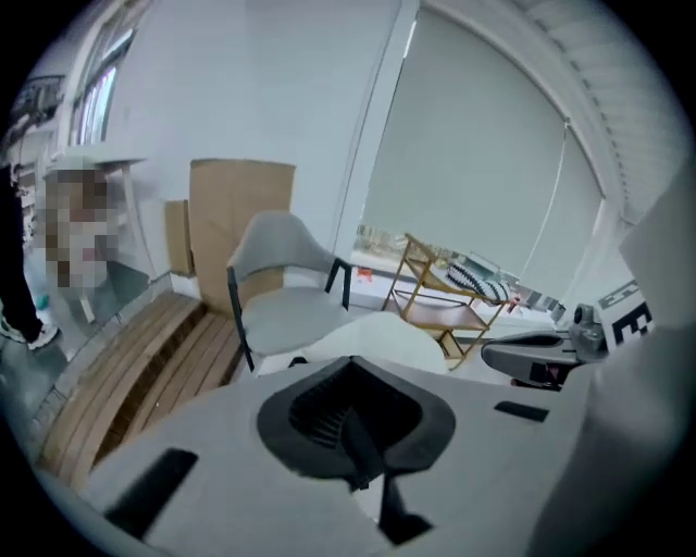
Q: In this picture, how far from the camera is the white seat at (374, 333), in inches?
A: Roughly 26.3 inches from the viewpoint.
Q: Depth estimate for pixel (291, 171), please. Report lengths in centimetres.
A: The depth is 68.5 centimetres.
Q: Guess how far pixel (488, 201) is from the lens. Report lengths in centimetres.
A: Close to 92.0 centimetres.
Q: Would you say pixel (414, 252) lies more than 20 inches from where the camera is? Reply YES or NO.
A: YES.
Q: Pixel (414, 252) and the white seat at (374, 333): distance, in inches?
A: Best guess: 25.0 inches.
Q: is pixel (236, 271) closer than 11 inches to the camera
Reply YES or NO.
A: NO.
